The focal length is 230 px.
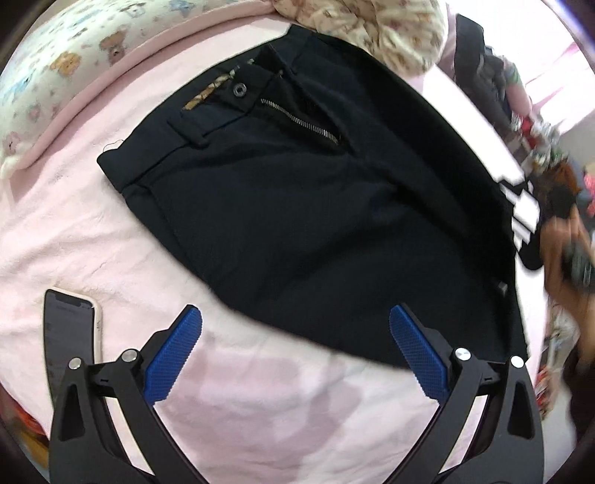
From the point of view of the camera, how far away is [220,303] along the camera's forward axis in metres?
0.167

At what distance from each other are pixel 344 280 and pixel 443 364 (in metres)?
0.141

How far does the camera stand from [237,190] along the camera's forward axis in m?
0.182

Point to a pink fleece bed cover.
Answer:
(93,238)

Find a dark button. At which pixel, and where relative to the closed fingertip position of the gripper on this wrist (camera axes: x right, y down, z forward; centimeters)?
(239,89), offset (-6.2, -21.0, 7.9)

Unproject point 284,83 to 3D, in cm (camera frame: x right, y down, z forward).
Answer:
(-1.2, -18.1, 21.1)

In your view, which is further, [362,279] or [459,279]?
[459,279]

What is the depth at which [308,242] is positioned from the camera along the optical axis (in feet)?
0.636

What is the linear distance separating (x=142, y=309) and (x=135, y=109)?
8.42 inches

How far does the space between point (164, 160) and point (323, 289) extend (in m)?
0.177

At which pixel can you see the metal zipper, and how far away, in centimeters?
(298, 120), 22.4 centimeters

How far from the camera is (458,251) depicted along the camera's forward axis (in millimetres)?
278

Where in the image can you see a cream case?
[71, 335]

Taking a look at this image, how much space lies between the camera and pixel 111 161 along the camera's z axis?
14.6 cm

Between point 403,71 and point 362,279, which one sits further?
point 403,71

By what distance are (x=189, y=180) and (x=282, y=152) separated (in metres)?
0.094

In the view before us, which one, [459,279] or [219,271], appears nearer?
[219,271]

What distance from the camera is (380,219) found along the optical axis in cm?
23.0

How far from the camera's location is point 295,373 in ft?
0.560

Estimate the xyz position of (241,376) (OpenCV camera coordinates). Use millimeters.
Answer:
(-42, 103, 156)

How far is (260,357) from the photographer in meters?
0.165
